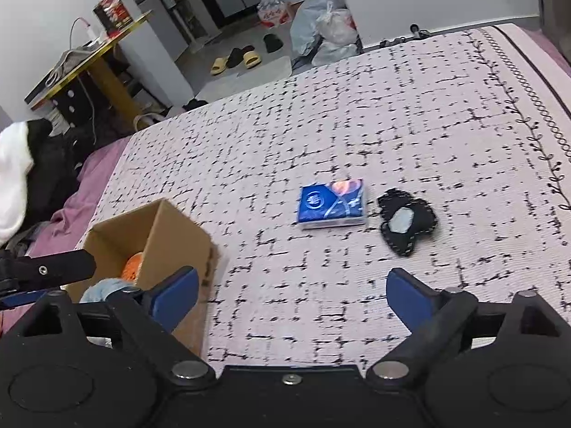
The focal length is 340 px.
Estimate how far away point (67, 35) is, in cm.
146.0
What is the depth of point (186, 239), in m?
0.333
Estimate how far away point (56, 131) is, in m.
1.505
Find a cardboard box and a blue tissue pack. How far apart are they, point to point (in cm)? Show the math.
Cardboard box: at (170, 241), depth: about 31.4 cm
Blue tissue pack: at (336, 204), depth: about 35.6 cm
Gap in the image plane: about 16.7 cm
Depth gap = 35.6 - 31.4 = 4.2 cm
Distance = sqrt(gap in the image plane^2 + depth gap^2) = sqrt(16.7^2 + 4.2^2) = 17.2 cm
